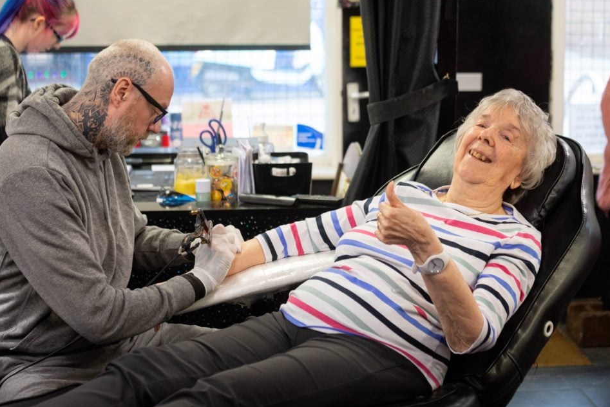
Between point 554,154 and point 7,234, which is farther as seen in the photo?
point 554,154

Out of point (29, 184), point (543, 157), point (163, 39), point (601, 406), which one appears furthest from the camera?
point (163, 39)

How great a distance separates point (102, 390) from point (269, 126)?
2.60 meters

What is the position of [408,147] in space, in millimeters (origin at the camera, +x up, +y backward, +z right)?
(195, -2565, 361)

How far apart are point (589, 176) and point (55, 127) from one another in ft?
4.33

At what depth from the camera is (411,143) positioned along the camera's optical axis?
2558 mm

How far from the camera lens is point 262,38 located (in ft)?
12.5

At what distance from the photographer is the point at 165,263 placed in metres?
2.06

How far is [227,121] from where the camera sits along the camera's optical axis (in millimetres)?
3982

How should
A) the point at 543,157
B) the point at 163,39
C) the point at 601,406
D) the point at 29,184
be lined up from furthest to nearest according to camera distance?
the point at 163,39, the point at 601,406, the point at 543,157, the point at 29,184

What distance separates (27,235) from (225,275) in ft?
1.76

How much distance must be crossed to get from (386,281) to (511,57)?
2.49 metres

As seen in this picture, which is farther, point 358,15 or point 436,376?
point 358,15

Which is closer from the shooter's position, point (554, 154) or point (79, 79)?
point (554, 154)

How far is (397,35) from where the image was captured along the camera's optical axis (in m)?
2.49

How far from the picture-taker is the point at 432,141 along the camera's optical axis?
2.52 m

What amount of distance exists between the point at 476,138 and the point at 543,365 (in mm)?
1684

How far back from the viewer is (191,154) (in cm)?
280

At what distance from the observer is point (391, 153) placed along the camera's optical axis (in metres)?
2.56

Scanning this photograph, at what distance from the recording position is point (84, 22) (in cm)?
375

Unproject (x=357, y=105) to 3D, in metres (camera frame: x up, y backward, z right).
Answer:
(0.52, -3.88, 0.28)

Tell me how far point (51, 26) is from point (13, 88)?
1.07 feet

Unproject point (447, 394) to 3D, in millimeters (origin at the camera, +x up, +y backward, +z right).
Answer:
(-407, -1559, 305)
